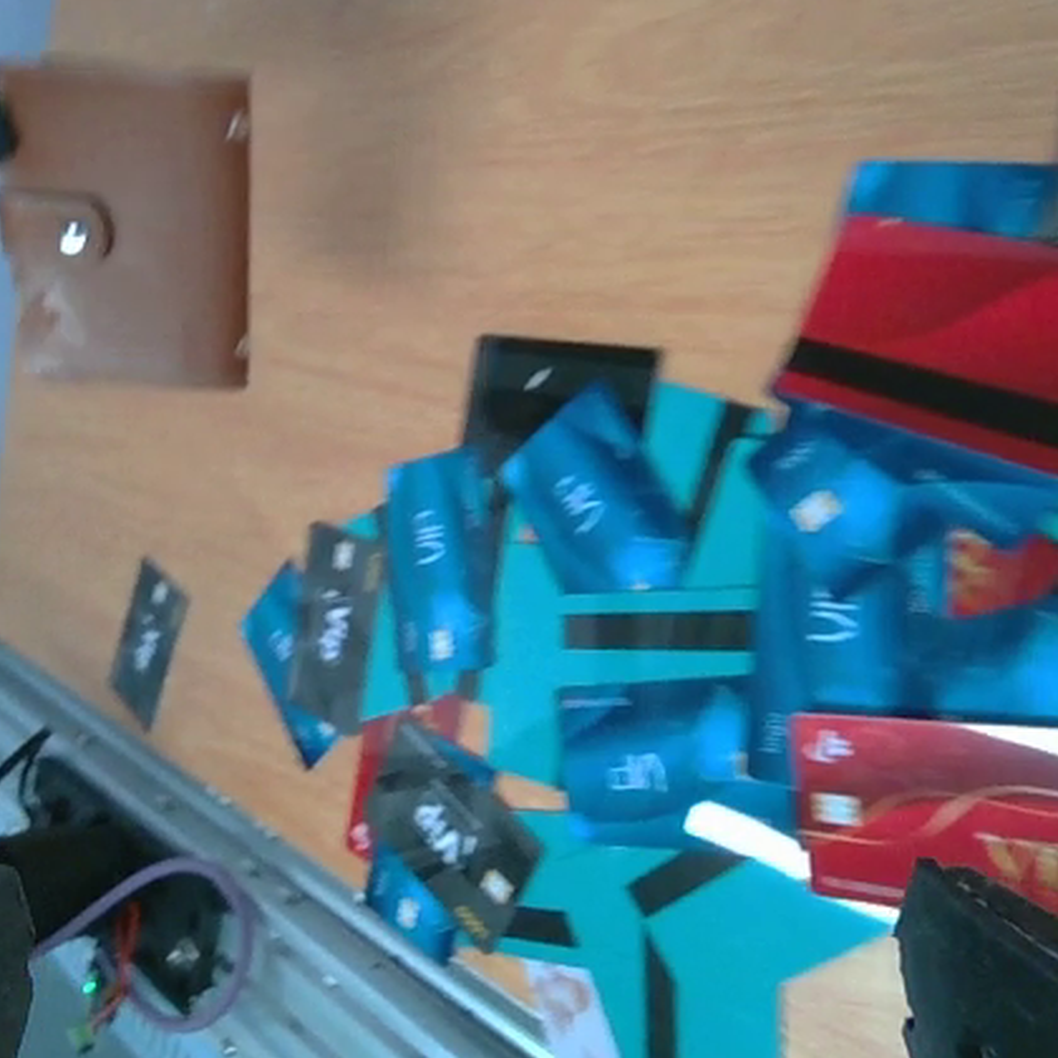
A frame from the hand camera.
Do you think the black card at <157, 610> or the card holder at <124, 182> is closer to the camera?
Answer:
The card holder is nearer.
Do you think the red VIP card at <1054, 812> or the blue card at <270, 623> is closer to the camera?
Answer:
The red VIP card is nearer.
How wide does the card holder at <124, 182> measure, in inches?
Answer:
I'd put it at 3.2 in.
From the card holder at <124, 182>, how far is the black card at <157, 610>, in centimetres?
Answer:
roughly 26.8 cm
